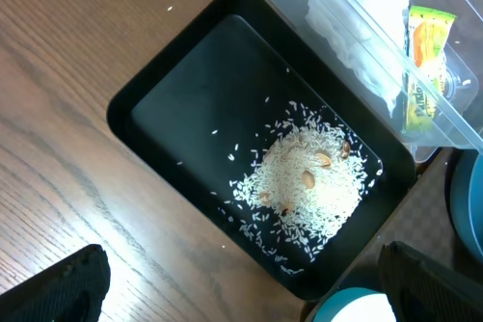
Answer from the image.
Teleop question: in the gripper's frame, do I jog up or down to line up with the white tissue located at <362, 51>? Move up.
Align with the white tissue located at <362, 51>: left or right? Should be right.
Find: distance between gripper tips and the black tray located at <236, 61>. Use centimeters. Approximately 26.8 centimeters.
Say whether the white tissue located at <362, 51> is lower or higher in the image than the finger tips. In the image, the white tissue located at <362, 51> appears higher than the finger tips.
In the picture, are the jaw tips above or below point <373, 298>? The jaw tips appear above point <373, 298> in the picture.
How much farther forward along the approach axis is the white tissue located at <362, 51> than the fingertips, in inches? The white tissue located at <362, 51>: 9.9 inches.
